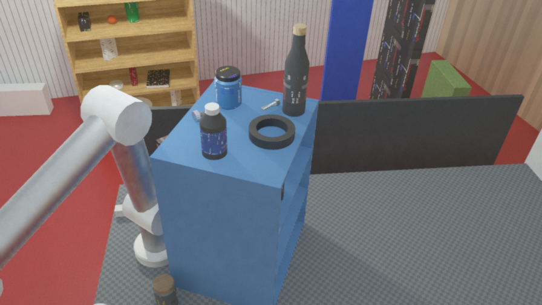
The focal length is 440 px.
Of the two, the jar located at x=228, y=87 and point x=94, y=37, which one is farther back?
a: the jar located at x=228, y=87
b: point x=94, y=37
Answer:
b
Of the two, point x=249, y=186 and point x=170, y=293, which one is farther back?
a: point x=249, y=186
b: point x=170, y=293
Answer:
b
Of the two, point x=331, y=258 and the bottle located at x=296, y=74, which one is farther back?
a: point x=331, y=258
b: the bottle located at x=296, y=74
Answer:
a
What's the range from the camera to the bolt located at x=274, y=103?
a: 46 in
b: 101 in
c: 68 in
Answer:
a
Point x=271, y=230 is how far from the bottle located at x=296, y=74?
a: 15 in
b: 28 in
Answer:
a
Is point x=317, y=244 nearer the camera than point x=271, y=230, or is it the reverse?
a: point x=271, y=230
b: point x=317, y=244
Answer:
a
